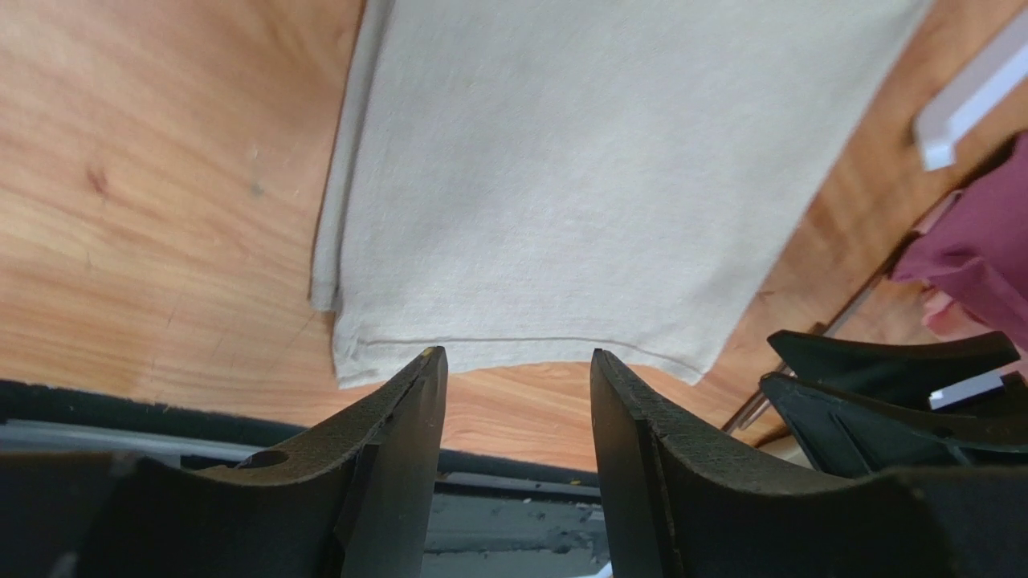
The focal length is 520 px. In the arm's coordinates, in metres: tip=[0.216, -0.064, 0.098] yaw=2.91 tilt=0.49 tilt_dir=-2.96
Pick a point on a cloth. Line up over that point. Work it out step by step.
Cloth: at (583, 167)
Where the gripper would land: (417, 204)
Error right in the image ~ 0.080 m
Error up in the image ~ 0.001 m
Image right, in the arm's axes = (cos(yaw), sin(yaw)) = (cos(2.91), sin(2.91)) = (-0.973, 0.230)
Image up, in the arm's axes = (-sin(yaw), cos(yaw)) = (-0.230, -0.973)
Move = error right * image right + error up * image up = 0.080 * (-0.973, 0.230) + 0.001 * (-0.230, -0.973) = (-0.078, 0.017) m
Target = tip + move = (0.216, -0.064) + (-0.078, 0.017) = (0.138, -0.047) m
Distance to move = sqrt((-0.078)**2 + 0.017**2) = 0.080 m
Lined up to begin with (within 0.02 m)? 0.080 >= 0.02, so no
